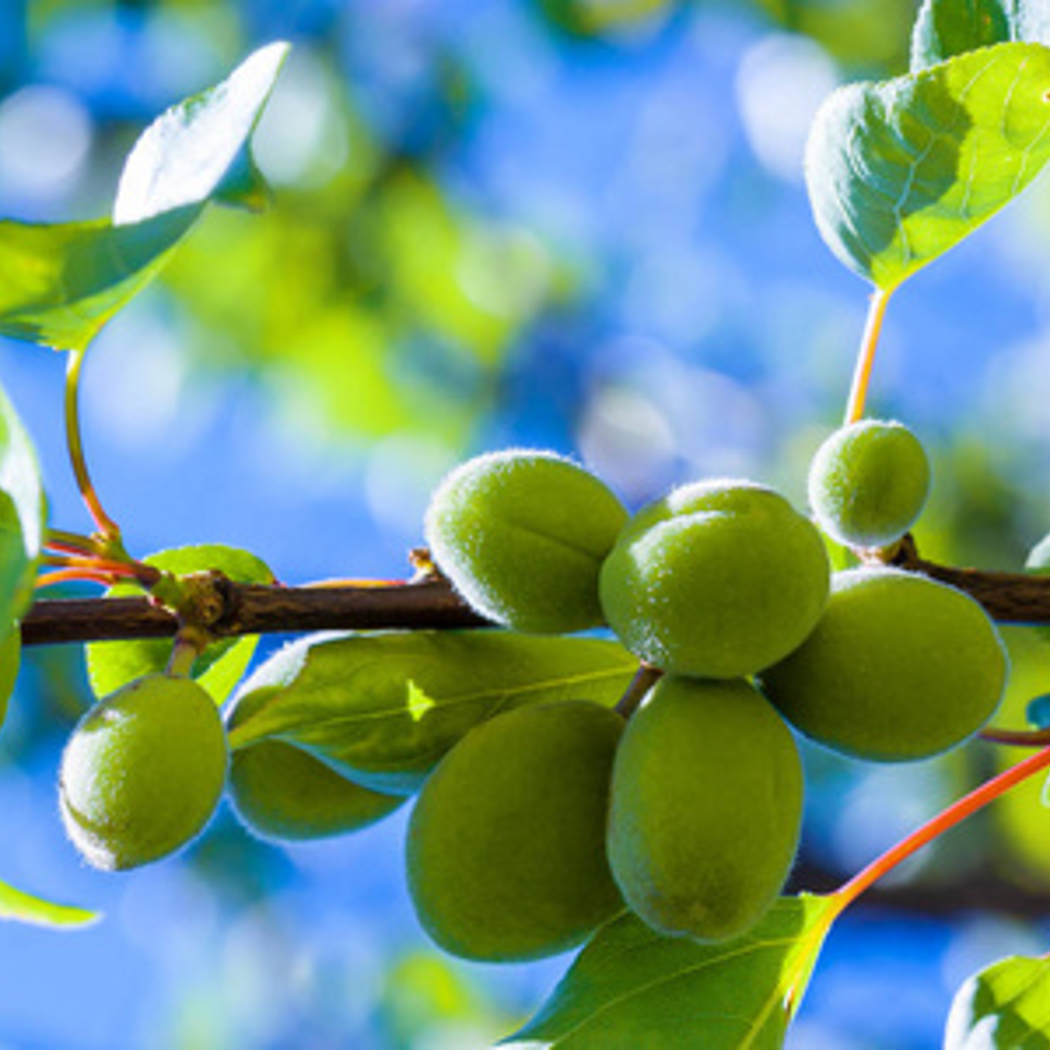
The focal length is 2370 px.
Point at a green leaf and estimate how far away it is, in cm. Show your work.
Location: (414, 694)
Edges: (232, 722), (638, 663)
Apparent size = sqrt((638 - 232)^2 + (722 - 663)^2) = 410 px
True size: about 4.6 cm
Depth = focal length * true size / apparent size = 2370 * 4.6 / 410 = 26.6 cm
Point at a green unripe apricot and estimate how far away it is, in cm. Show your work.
Location: (516, 834)
Edges: (470, 957), (568, 701)
Apparent size = sqrt((568 - 470)^2 + (957 - 701)^2) = 274 px
True size: about 2.9 cm
Depth = focal length * true size / apparent size = 2370 * 2.9 / 274 = 25.1 cm
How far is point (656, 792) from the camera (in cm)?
23.5
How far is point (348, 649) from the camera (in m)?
0.262
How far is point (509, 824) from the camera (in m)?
0.247
